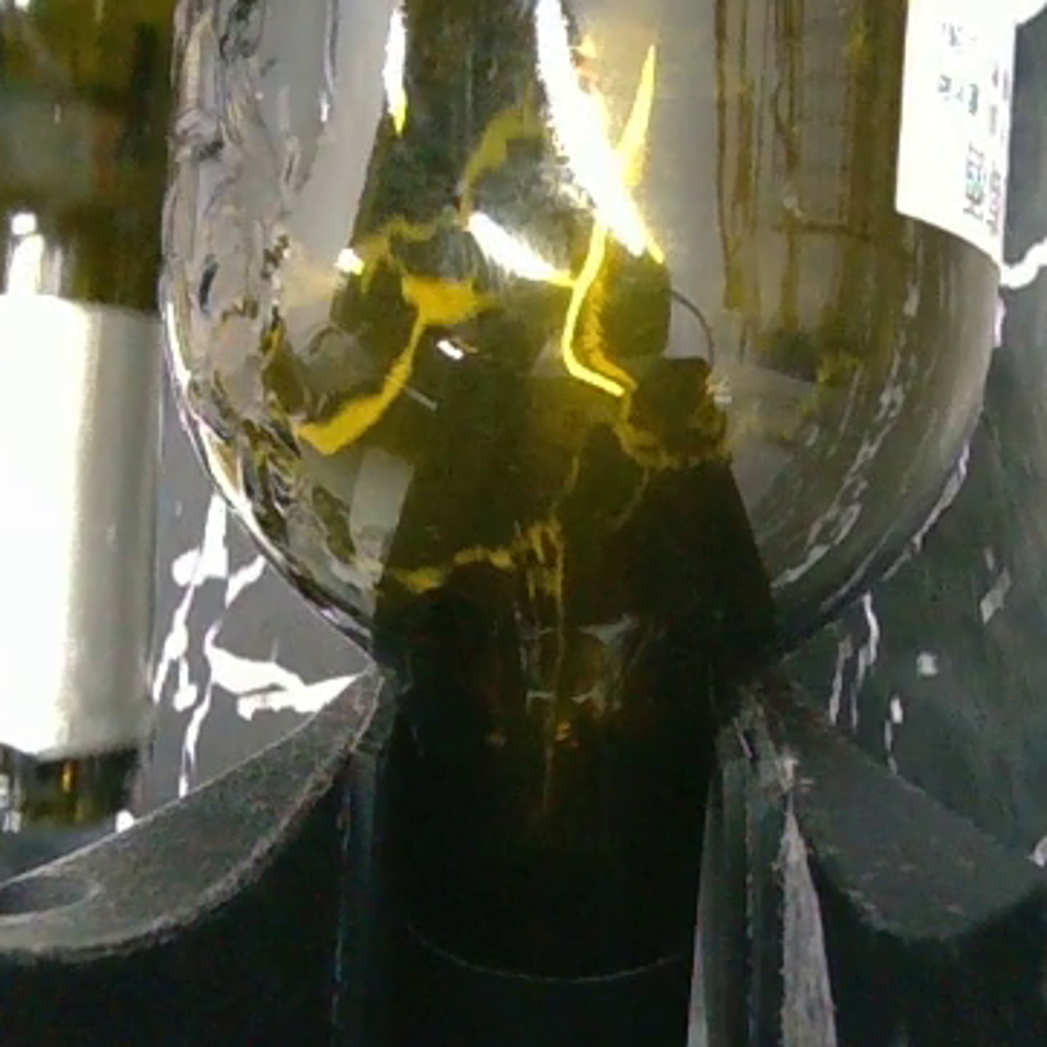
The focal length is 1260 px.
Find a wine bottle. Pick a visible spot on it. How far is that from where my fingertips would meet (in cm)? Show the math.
Where the fingertips would meet: at (574, 670), depth: about 14.9 cm
Wine bottle: at (582, 212), depth: about 9.2 cm
Forward = object depth - fingertip depth = 9.2 - 14.9 = -5.7 cm
Right of the fingertips: about 0.4 cm
Down from the fingertips: about -4.0 cm
Distance = sqrt(forward^2 + right^2 + down^2) = sqrt((-5.7)^2 + 0.4^2 + (-4.0)^2) = 7.0 cm
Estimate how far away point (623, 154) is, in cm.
9.1
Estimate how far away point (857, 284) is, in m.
0.094
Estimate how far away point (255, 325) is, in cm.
10.3
